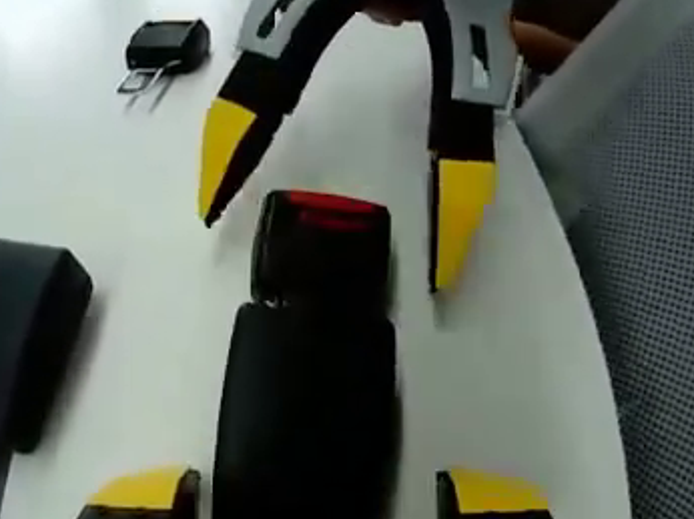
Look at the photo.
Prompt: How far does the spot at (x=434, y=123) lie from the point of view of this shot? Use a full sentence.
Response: The camera is separated from the spot at (x=434, y=123) by 15.0 centimetres.

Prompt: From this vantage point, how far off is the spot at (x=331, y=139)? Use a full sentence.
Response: From the viewpoint of this photo, the spot at (x=331, y=139) is 22.2 centimetres away.

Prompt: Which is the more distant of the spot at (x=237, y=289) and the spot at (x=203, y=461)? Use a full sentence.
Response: Comparing the spot at (x=237, y=289) with the spot at (x=203, y=461), the object at greater depth is the spot at (x=237, y=289).

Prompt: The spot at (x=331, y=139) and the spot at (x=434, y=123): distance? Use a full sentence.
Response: The Euclidean distance from the spot at (x=331, y=139) to the spot at (x=434, y=123) measures 8.4 centimetres.

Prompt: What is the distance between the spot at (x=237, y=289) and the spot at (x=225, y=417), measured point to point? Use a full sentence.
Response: The direct distance between the spot at (x=237, y=289) and the spot at (x=225, y=417) works out to 6.1 centimetres.

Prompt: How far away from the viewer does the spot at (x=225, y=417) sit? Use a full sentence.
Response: The spot at (x=225, y=417) appears at a camera distance of 11.0 centimetres.

